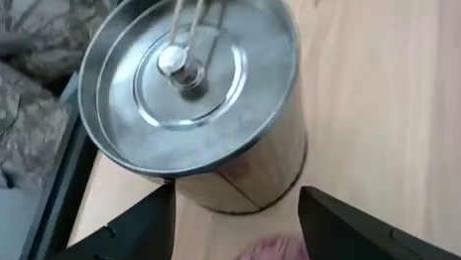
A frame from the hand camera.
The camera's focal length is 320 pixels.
1. To get my fingers lined up with the silver candle holder @ <191, 86>, which way and how far do I move sideways, in cm?
left: 1.6
